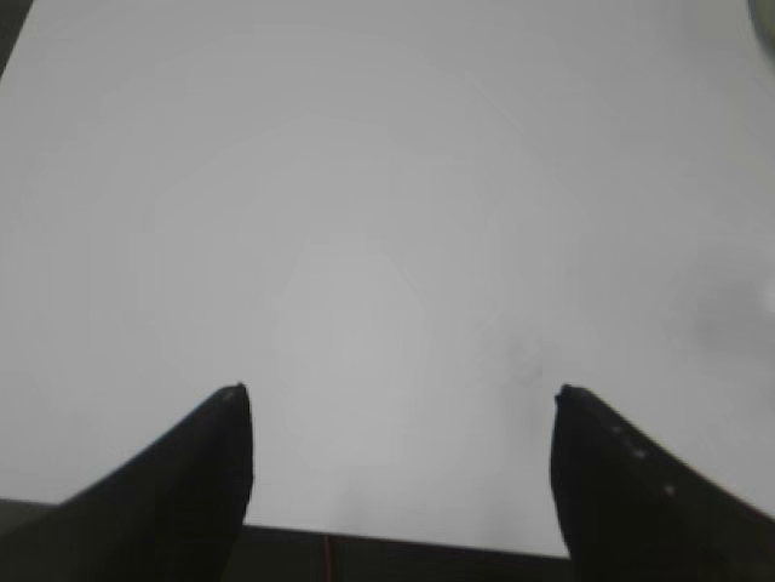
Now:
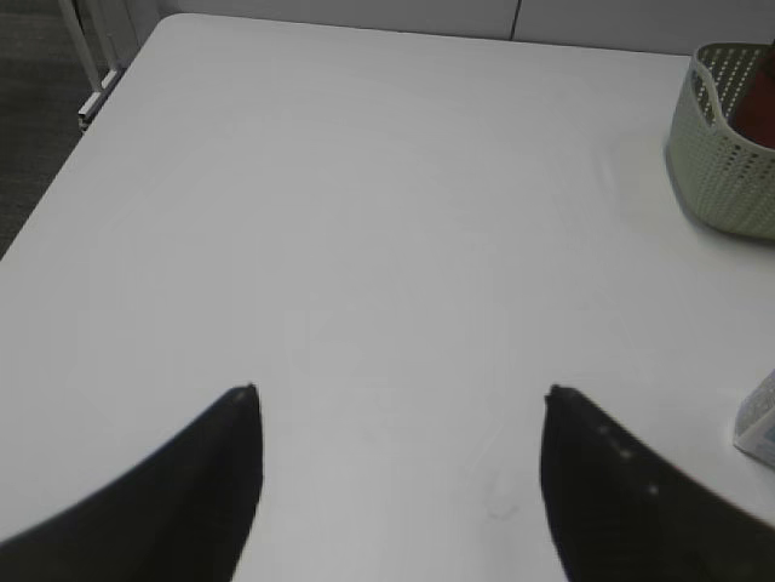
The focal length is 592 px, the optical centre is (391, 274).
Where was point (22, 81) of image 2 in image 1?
out of view
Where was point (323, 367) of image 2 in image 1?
[344, 229]
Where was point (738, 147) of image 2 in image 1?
out of view
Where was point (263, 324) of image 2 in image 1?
[276, 181]
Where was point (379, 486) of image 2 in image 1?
[404, 352]
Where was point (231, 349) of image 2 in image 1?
[245, 210]
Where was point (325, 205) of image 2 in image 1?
[339, 34]
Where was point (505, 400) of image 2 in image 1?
[539, 262]
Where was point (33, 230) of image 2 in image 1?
[18, 76]
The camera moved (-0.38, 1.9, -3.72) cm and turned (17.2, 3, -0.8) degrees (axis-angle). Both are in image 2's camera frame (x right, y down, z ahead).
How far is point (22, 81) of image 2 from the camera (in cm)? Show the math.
Match in image 1: out of view, so can't triangulate
Depth ≈ 179.1 cm
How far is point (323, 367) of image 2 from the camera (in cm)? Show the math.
Match in image 1: (344, 229)
Lens distortion: small
Without the rotation = (344, 229) rotated by (-17.2, -3, 0.8) degrees = (310, 408)
Parallax in y = 408 − 367 = 41 px
Pixels from centre = 408 − 274 = 134 px
Depth = (focal length × move down − pixels from centre × move ahead) ÷ parallax = (592 × 1.9 − 134 × (-3.72)) ÷ 41 = (1124.8 − (-498.48)) ÷ 41 = 1623.28 ÷ 41 = 39.6 cm
